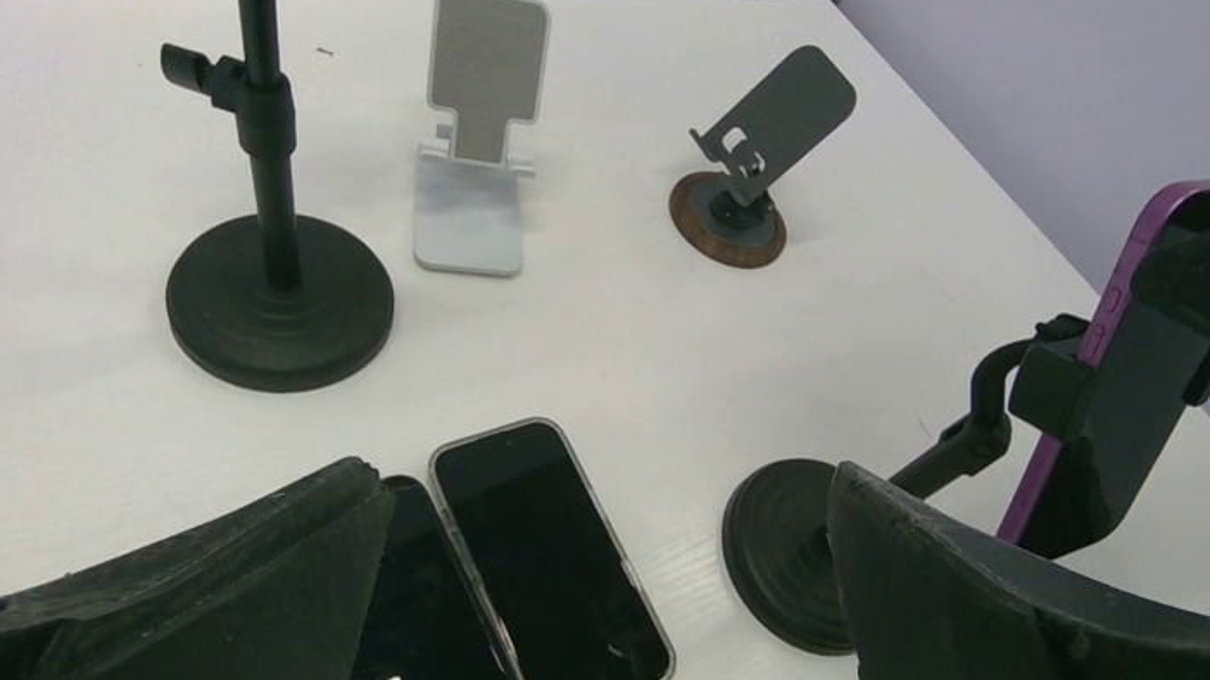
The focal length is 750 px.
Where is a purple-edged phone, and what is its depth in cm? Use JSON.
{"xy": [1146, 356], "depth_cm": 23.5}
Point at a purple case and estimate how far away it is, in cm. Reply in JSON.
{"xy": [1178, 192], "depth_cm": 20.2}
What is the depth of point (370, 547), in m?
0.140
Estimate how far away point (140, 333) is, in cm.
37.2
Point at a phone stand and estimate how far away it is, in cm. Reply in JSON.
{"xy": [796, 106], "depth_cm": 48.5}
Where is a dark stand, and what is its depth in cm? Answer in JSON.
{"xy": [775, 537], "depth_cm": 41.2}
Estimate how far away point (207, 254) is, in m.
0.387
